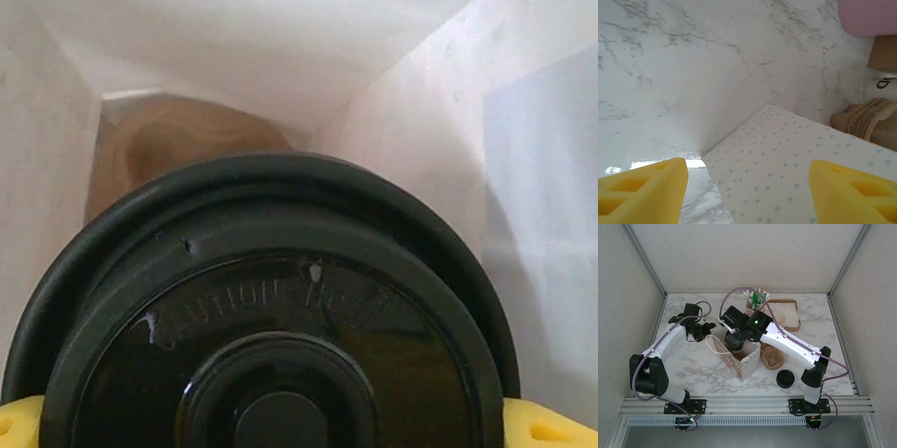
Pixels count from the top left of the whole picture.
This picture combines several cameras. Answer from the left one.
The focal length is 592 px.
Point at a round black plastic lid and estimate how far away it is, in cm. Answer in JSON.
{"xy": [266, 354], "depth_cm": 8.0}
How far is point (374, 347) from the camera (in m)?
0.08
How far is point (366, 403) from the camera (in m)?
0.08
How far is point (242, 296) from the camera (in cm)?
8.2
